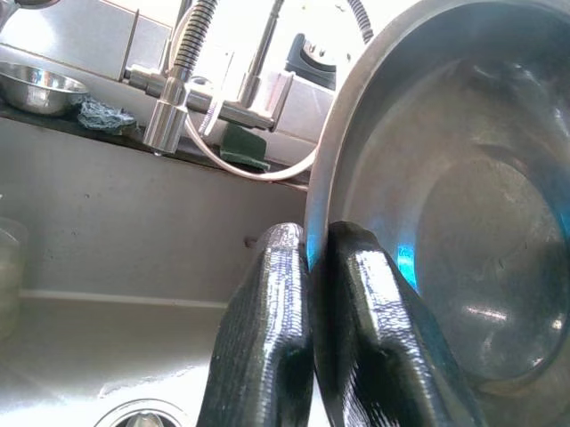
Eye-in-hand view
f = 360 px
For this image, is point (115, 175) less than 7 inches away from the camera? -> no
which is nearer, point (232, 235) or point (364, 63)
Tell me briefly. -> For point (232, 235) versus point (364, 63), closer to the camera is point (364, 63).
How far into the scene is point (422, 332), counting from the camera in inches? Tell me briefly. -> Looking through the camera, point (422, 332) is about 2.4 inches away.
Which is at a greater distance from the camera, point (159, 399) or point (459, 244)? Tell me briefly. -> Of the two, point (159, 399) and point (459, 244), the farther is point (159, 399).
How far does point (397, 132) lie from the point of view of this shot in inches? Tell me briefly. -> In camera coordinates, point (397, 132) has a depth of 5.1 inches.
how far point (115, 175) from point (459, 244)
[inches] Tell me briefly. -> Point (115, 175) and point (459, 244) are 15.7 inches apart.
